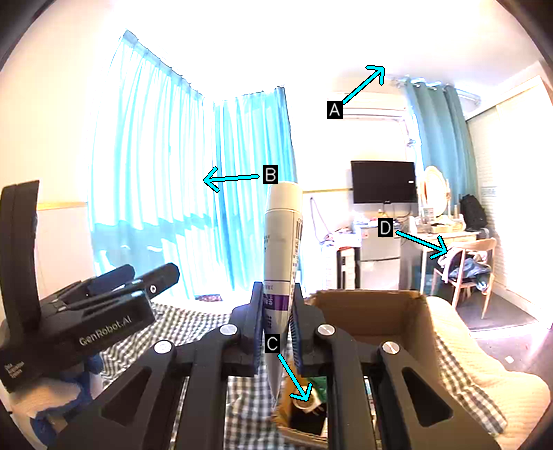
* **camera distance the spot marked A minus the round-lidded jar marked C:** 1.4 m
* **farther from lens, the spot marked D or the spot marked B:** the spot marked B
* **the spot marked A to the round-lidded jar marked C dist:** 2.7 m
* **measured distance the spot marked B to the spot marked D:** 2.4 m
